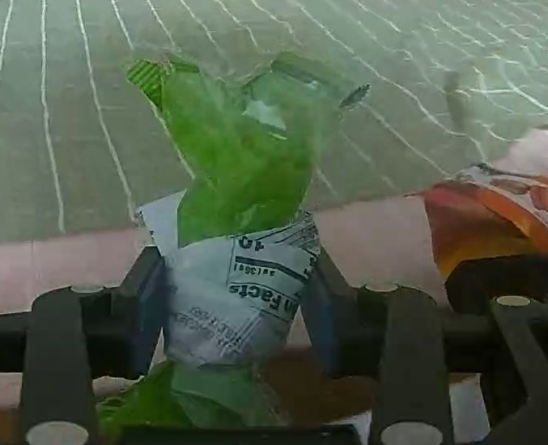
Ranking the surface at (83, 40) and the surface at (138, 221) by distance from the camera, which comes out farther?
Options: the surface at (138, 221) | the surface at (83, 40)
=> the surface at (83, 40)
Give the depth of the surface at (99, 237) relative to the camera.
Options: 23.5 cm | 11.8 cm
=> 23.5 cm
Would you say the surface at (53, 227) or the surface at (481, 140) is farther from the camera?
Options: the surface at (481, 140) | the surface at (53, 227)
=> the surface at (481, 140)
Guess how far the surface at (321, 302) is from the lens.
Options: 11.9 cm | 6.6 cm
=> 11.9 cm
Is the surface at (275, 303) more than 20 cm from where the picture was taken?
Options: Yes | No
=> No
